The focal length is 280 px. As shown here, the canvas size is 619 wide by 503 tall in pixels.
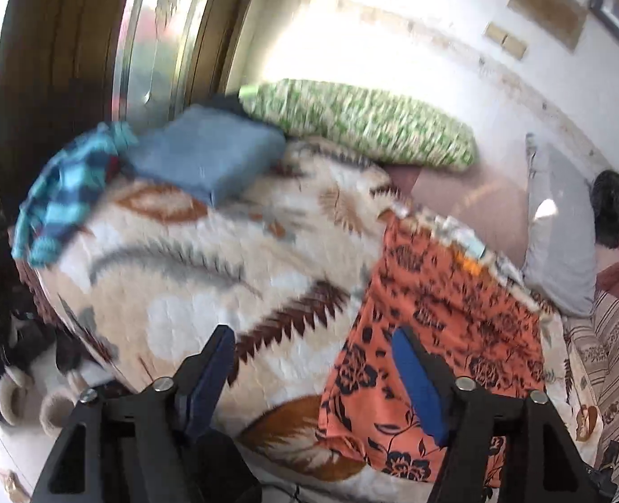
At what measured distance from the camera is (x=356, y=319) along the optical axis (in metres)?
0.36

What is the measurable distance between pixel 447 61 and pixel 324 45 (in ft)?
1.62

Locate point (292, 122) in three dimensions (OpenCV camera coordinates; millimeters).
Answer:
(-47, -346, 681)

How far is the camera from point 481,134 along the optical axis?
0.85 m

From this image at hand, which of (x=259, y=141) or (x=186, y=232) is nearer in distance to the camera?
(x=186, y=232)

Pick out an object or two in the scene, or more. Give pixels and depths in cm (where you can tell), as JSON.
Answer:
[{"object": "green patterned pillow", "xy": [358, 124], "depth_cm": 67.5}, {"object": "folded blue cloth", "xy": [210, 151], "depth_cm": 49.2}, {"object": "teal striped cloth", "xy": [66, 191]}, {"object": "grey pillow", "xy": [560, 227]}, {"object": "cream leaf-print blanket", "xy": [205, 290], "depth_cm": 32.0}]

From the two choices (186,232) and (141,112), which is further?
(141,112)

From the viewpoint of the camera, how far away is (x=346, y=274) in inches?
17.24

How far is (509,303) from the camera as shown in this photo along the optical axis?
21.52 inches

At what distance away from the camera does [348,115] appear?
2.202 ft

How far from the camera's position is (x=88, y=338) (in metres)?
0.23

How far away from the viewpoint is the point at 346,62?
2.999ft

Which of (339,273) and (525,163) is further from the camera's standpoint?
(525,163)

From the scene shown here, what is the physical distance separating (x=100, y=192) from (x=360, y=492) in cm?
57.0

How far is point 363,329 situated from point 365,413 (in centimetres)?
11.2

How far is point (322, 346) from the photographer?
0.32 metres

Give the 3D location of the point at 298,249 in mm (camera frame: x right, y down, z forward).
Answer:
(-17, -3, 439)

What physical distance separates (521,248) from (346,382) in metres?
0.78
